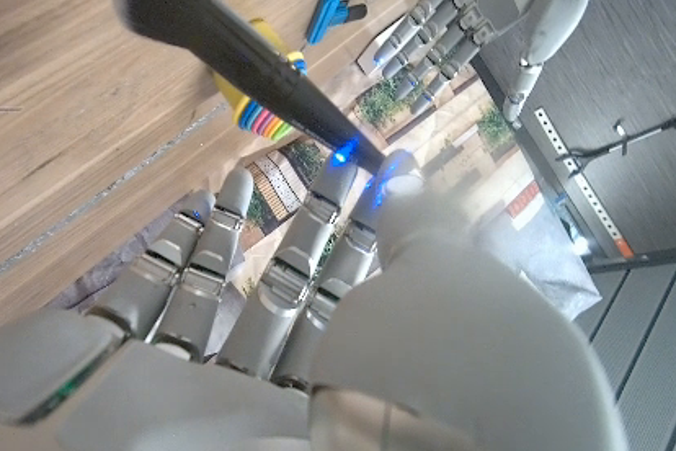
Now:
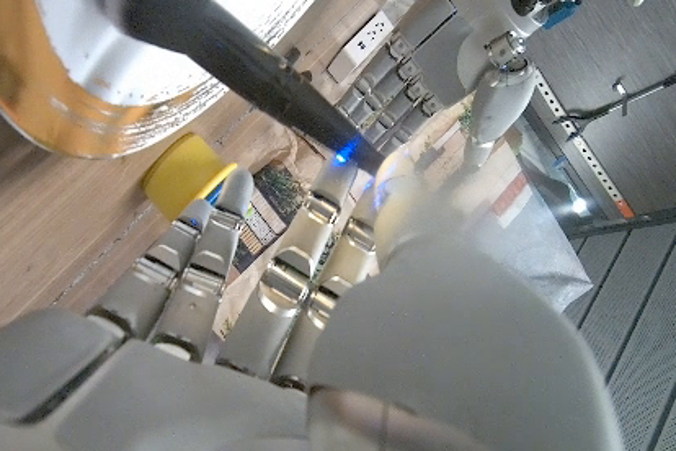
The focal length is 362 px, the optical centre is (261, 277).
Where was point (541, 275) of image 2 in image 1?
[552, 280]
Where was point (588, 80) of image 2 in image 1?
[590, 121]
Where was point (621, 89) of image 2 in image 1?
[621, 130]
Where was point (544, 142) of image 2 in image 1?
[546, 178]
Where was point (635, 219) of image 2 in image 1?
[634, 259]
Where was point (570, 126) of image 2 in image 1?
[572, 164]
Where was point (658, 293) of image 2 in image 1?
[659, 328]
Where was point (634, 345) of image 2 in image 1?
[637, 377]
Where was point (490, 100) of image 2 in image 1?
[546, 15]
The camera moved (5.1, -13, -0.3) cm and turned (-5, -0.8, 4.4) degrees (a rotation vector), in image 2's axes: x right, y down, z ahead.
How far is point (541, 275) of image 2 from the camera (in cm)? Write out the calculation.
Same point in image 1: (552, 280)
Lens distortion: small
With the camera's turn undone = (552, 280) rotated by (5, 0.8, -4.4) degrees = (560, 225)
Disparity in y = 225 - 275 = -50 px
Pixels from centre = 225 - 277 = -52 px
Depth = (focal length * move down - pixels from centre * move ahead) / disparity = (362 * (-13) - (-52) * (-0.3)) / (-50) = (-4706 - 15.6) / (-50) = -4721.6 / (-50) = 94.4 cm
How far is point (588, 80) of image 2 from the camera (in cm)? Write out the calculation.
Same point in image 1: (590, 121)
Lens distortion: small, but non-square pixels can throw off triangulation
Estimated depth ≈ 160.9 cm
